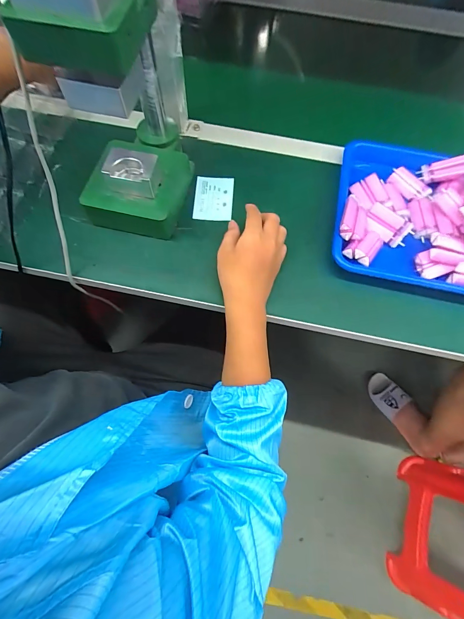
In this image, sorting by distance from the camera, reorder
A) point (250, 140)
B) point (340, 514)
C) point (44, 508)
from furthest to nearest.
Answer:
point (340, 514) → point (250, 140) → point (44, 508)

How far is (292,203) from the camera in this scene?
1.842ft

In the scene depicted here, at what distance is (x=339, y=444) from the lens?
1.021 metres

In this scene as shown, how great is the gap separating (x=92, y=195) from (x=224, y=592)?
0.448 meters

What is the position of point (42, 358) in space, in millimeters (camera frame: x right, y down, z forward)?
(-343, 88, 565)

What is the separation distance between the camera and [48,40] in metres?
0.259

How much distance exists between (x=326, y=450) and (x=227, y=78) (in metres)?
1.052

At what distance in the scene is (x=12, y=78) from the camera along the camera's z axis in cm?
51.1

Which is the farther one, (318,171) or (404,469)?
(404,469)

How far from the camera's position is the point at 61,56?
0.271 m

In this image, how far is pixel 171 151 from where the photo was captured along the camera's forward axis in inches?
18.64

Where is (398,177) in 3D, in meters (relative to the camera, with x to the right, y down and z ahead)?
(0.263, -0.208, 0.495)

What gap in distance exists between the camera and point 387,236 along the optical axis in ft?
1.498

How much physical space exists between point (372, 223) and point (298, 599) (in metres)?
1.027

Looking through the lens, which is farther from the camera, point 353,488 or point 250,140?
point 353,488

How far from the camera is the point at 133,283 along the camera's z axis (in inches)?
16.98

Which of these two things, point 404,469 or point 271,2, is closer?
point 271,2

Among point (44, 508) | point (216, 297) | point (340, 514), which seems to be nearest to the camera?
point (44, 508)

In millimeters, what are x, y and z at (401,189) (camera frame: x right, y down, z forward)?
(269, -191, 496)

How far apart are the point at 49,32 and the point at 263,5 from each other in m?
0.699

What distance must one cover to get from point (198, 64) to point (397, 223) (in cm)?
50.1

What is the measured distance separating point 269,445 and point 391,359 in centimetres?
87.4

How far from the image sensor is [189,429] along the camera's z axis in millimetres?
433
